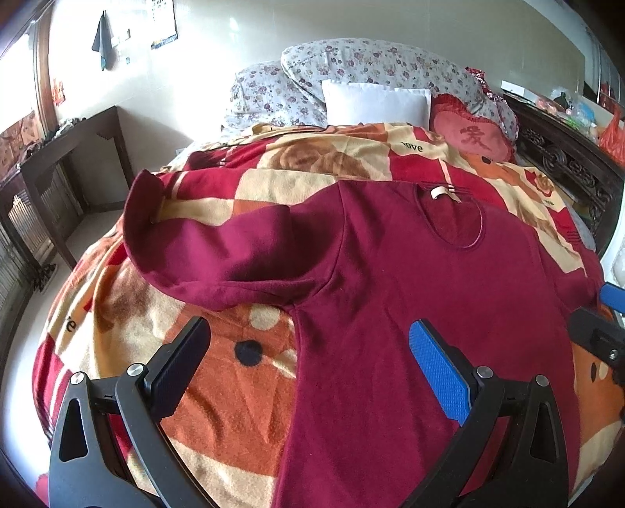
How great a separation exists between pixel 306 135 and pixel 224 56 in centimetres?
100.7

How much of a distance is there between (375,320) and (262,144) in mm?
392

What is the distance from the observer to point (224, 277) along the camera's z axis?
22.9 cm

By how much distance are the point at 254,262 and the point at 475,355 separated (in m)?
0.244

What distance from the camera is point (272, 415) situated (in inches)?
6.65

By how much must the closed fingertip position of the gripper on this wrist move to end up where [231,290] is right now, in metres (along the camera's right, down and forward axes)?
(-0.069, -0.004, 0.078)

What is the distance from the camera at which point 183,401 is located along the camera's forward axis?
168mm

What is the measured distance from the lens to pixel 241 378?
0.190 meters

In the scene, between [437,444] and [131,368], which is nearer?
[131,368]

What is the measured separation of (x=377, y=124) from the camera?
1.807ft

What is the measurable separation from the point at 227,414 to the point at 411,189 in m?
0.343

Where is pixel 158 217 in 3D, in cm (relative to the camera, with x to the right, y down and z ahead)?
(-24.9, -6.3, 34.1)

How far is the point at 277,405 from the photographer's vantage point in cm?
17.5

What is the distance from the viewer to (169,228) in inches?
11.89

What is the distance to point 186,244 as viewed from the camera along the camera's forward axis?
276 millimetres

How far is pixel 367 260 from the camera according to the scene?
0.888 ft

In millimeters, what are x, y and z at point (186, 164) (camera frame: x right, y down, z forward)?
(-263, -196, 445)

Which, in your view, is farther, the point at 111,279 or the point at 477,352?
the point at 111,279

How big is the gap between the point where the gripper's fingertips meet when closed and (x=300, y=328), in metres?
0.092

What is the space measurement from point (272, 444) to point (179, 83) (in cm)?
156.0

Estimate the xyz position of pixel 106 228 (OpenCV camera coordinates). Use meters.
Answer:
(-1.507, -0.207, 1.313)

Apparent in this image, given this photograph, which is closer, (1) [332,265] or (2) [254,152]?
(1) [332,265]

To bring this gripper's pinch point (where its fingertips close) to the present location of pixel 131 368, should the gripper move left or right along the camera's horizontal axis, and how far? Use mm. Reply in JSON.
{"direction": "left", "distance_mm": 64}

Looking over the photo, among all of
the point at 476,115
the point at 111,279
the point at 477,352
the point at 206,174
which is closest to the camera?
the point at 477,352

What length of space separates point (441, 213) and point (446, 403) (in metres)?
0.277

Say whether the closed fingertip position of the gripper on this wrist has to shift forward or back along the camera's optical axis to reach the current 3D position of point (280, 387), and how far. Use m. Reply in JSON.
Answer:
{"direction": "forward", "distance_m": 0.056}

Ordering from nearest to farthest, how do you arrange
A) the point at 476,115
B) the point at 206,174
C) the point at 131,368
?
the point at 131,368
the point at 206,174
the point at 476,115
